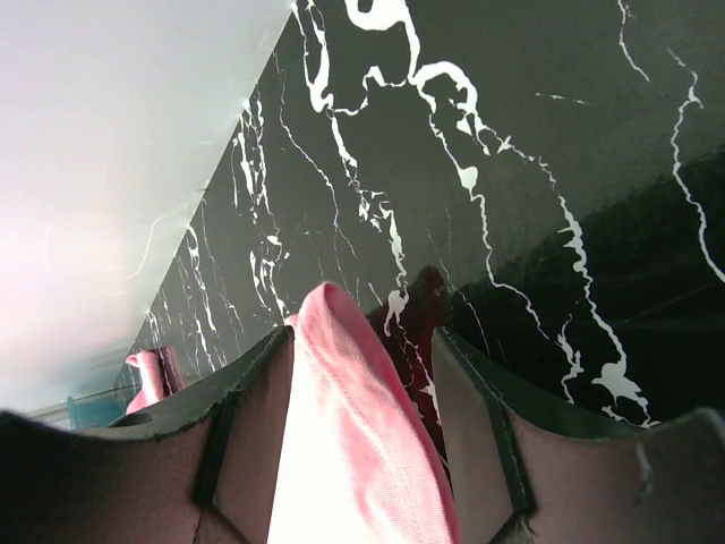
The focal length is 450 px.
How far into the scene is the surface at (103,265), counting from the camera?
377 millimetres
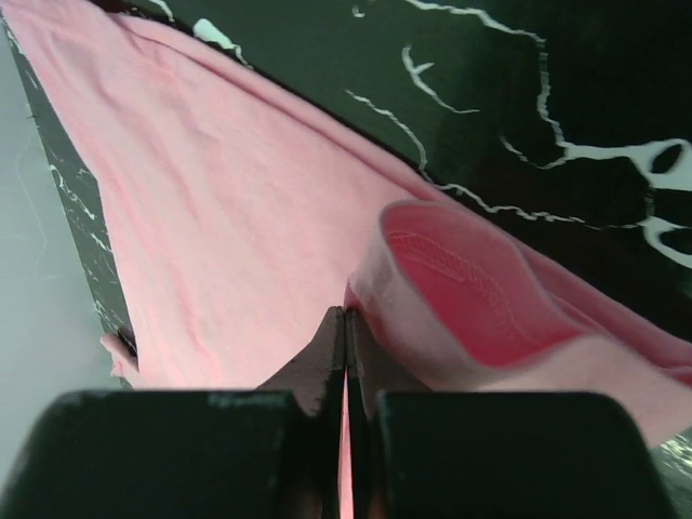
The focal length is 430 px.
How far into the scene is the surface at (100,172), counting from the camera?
298 millimetres
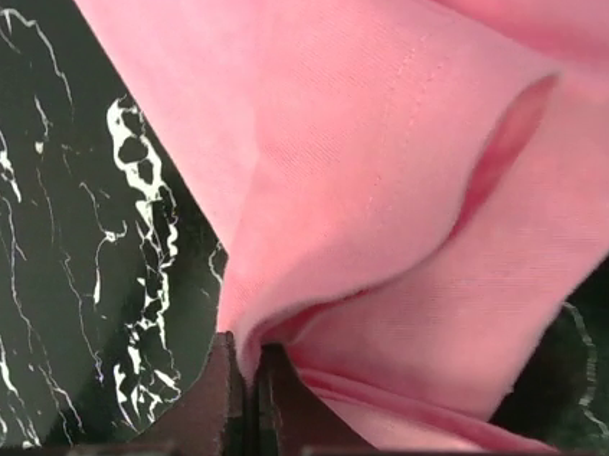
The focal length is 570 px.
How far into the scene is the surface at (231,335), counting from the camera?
144 millimetres
